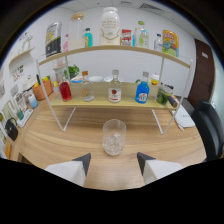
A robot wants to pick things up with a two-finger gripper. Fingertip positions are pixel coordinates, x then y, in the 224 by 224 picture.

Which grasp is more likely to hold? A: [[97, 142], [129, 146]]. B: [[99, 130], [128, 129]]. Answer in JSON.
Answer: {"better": "B", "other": "slips"}

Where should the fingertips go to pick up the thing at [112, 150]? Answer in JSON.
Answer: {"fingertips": [[100, 133], [128, 134]]}

